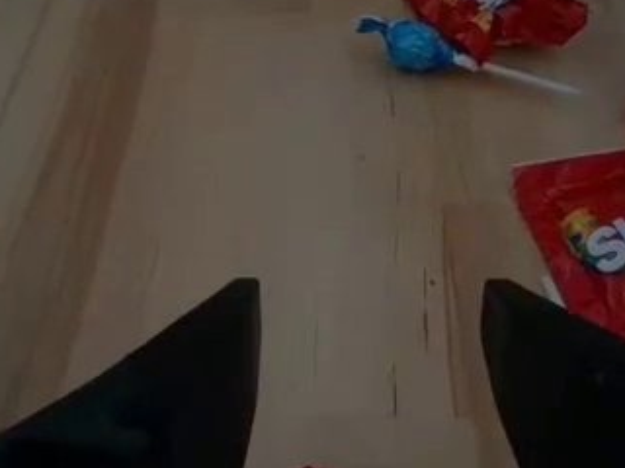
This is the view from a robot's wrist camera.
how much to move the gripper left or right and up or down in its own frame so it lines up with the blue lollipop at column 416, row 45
Shift 2.6 cm right and 2.9 cm up.
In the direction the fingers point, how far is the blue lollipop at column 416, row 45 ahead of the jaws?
Close to 15.7 cm.
